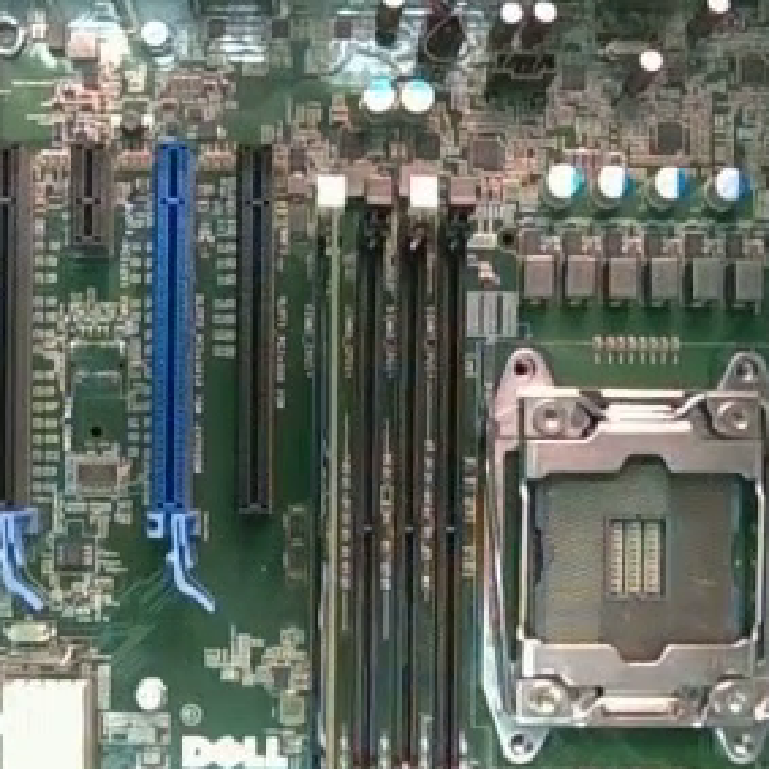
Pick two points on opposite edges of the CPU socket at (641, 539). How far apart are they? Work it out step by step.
Actual size ≈ 8.4 cm
Edges: (641, 389), (641, 726)
Size in the image = 726 - 389 = 337 px
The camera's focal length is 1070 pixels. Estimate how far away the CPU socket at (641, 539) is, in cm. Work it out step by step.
Depth = focal length * actual size / size in the image = 1070 * 8.4 / 337 = 26.7 cm
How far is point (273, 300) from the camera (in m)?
0.27
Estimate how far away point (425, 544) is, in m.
0.27
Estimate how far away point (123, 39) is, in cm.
27.1
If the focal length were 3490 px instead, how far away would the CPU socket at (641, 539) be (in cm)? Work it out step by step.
Depth = focal length * actual size / size in the image = 3490 * 8.4 / 337 = 87.0 cm
